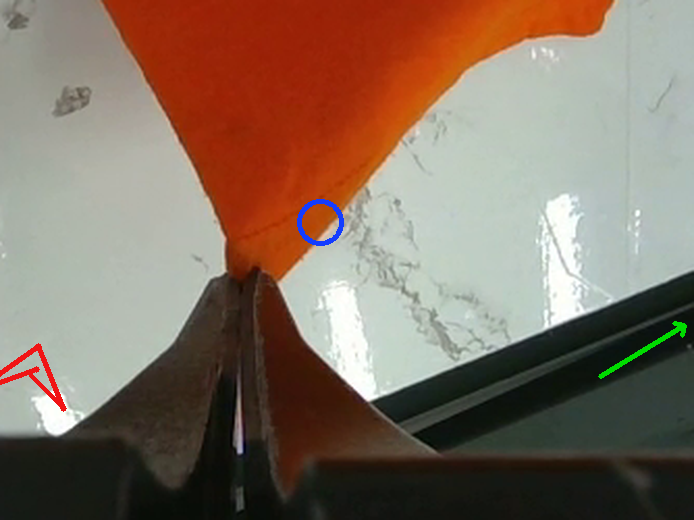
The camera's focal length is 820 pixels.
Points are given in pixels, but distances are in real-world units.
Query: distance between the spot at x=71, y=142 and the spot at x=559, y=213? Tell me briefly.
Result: The distance is about 16.5 cm.
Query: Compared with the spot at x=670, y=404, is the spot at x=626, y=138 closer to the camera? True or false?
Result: True
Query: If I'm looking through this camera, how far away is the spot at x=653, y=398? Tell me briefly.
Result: Depth: 35.2 cm.
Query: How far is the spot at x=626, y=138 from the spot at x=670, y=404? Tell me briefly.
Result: Approximately 13.2 cm.
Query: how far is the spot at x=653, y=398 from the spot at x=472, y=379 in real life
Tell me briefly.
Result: roughly 8.8 cm
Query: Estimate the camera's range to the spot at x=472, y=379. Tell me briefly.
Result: 31.3 cm.
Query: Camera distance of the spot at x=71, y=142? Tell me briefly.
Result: Depth: 20.6 cm.
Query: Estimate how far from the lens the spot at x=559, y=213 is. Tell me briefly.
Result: Maybe 28.6 cm.
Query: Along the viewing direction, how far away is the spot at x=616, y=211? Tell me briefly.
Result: Looks like 29.6 cm.
